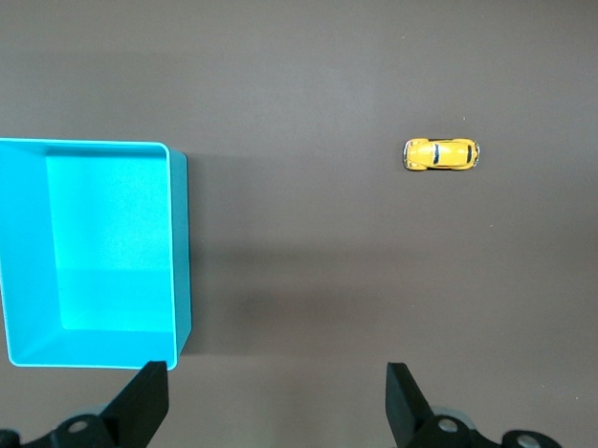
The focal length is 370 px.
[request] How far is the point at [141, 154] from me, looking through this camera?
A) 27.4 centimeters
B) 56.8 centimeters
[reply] B)
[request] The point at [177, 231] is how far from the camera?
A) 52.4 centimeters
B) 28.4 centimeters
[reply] A)
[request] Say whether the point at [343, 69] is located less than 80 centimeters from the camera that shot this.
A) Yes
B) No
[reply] A)
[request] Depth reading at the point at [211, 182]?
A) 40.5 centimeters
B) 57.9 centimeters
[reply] B)
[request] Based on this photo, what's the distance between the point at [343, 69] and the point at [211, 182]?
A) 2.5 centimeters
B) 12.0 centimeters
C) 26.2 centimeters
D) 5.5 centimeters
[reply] C)
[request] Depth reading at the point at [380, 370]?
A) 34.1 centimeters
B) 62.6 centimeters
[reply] B)
